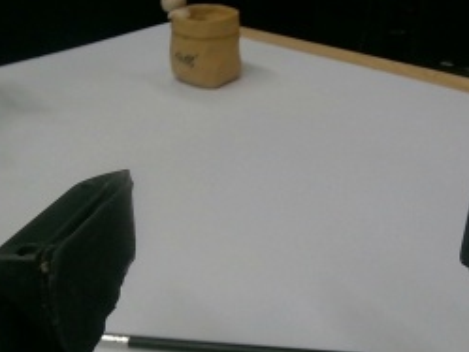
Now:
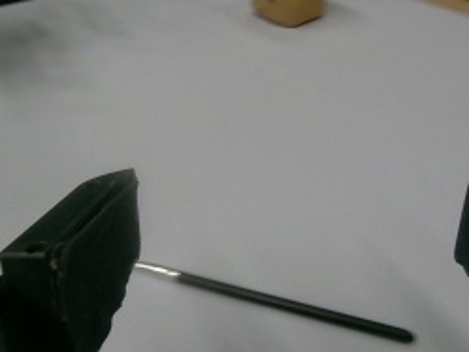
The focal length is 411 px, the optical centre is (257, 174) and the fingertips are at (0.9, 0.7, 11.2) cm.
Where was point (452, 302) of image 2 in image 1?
[414, 324]
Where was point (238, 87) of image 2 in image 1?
[167, 147]
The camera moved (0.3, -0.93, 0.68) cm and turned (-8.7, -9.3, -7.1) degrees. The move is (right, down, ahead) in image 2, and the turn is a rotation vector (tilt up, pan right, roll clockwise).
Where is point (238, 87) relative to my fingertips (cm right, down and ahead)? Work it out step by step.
In image 1: (167, 147)
Lens distortion: small
Corrected for the turn = (167, 147) rotated by (8.7, 9.3, 7.1) degrees = (242, 78)
Parallax in y = 78 - 87 = -9 px, too small to triangulate
Estimated depth ~ 35.1 cm
Right of the camera = (x - centre x) * depth / focal length = (238 - 257) * 35.1 / 411 = -1.6 cm
Down from the camera = (y - centre y) * depth / focal length = (87 - 174) * 35.1 / 411 = -7.4 cm
Offset = (right, down, depth) - fingertips = (-1.6, -7.4, 35.1) - (0.9, 0.7, 11.2) = (-2.5, -8.1, 23.9) cm
Between the fingers? no
